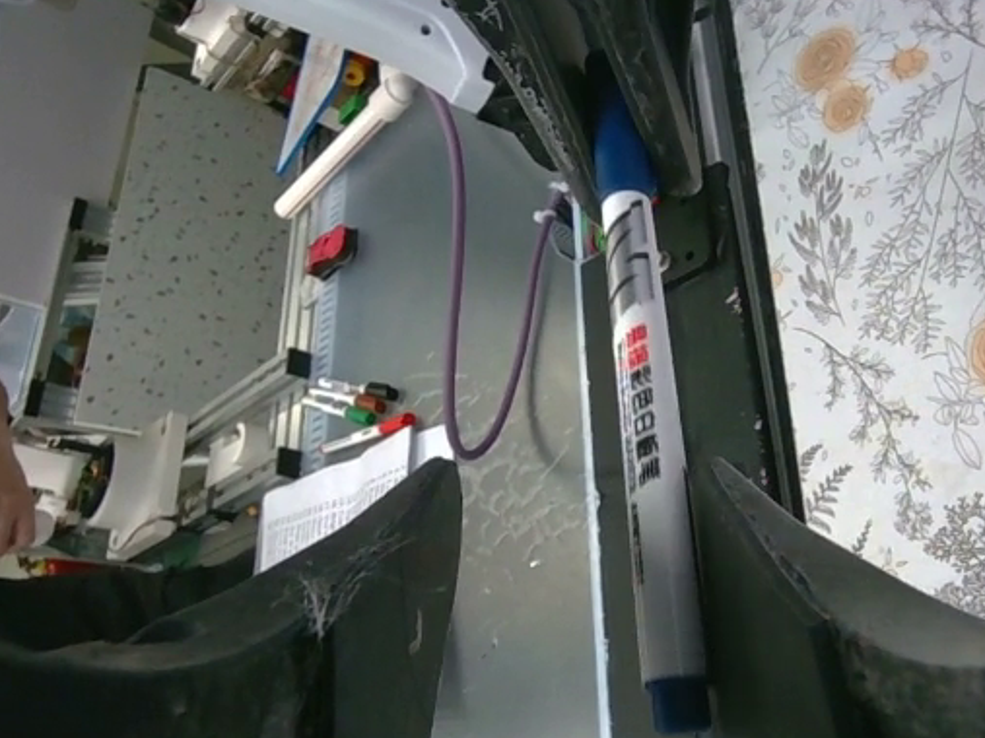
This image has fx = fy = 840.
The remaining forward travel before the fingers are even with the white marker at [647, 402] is 0.7 cm.
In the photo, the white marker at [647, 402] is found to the right of the gripper.
